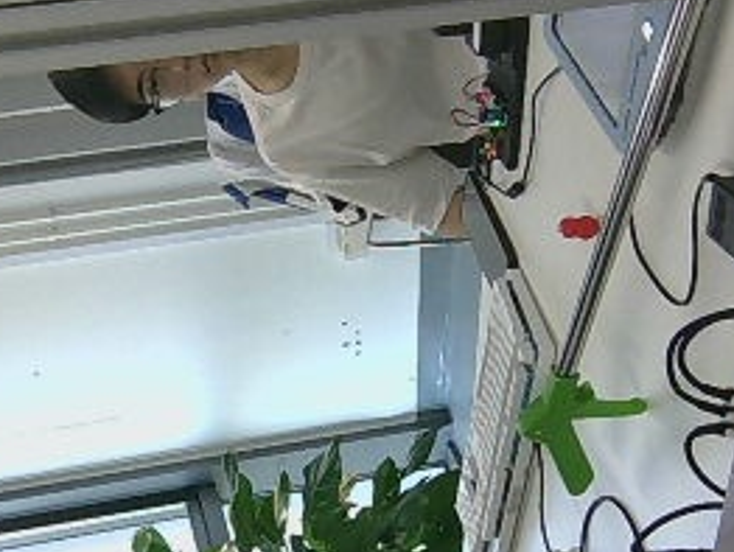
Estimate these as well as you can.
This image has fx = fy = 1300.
Find the real distance, not the image one, between the spot at pixel <645, 292> and the spot at pixel <732, 491>.
Answer: About 28.9 centimetres.
depth of the spot at pixel <645, 292>
Answer: About 112.8 centimetres.
Checking: how far is the spot at pixel <623, 261> from the spot at pixel <707, 550>?
Answer: About 28.9 centimetres.
